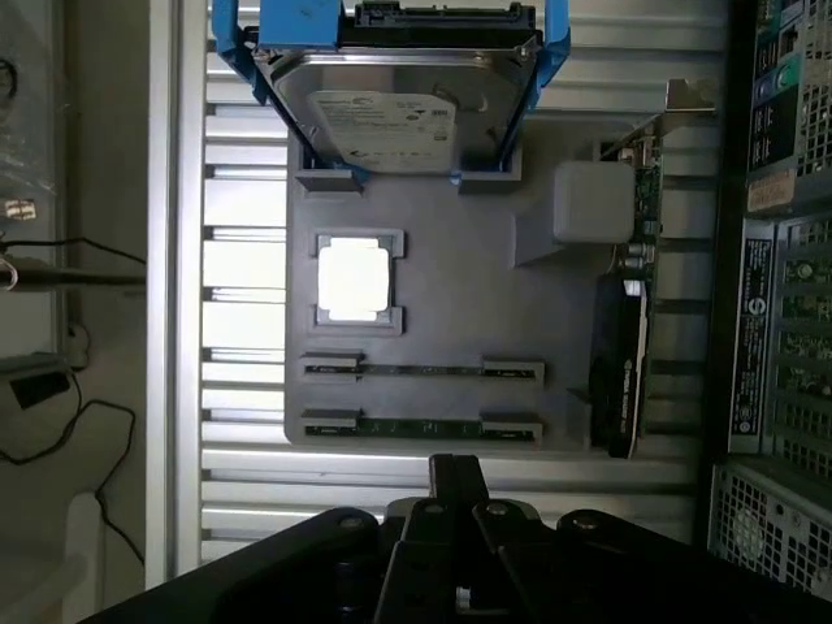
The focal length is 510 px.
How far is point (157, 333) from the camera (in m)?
0.334
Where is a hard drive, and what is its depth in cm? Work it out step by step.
Location: (388, 90)
Opposite edges: (255, 87), (542, 87)
Span in pixels = 542 - 255 = 287 px
Physical span ≈ 11.0 cm
Depth = focal length × physical span / span in pixels = 510 × 11.0 / 287 = 19.5 cm
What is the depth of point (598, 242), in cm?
18.4
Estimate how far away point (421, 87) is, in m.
0.193
